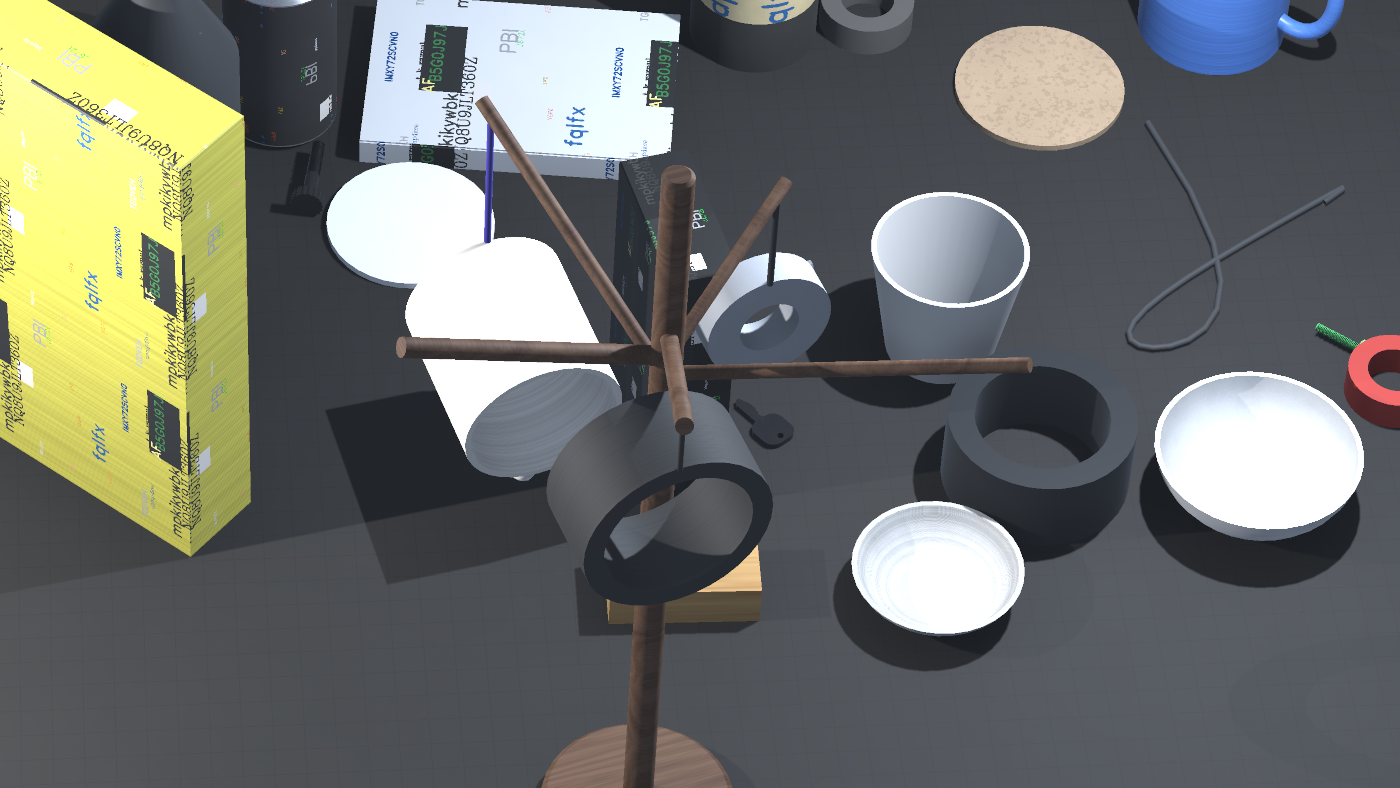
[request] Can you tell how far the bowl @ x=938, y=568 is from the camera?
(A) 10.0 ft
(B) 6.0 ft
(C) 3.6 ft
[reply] A
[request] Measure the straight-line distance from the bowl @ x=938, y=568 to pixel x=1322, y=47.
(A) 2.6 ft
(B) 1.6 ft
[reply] B
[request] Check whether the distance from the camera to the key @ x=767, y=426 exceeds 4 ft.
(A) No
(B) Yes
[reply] B
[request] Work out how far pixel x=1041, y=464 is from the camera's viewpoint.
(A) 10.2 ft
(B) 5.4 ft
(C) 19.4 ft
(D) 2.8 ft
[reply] A
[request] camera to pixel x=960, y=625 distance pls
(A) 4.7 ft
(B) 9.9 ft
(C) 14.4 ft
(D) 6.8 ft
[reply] B
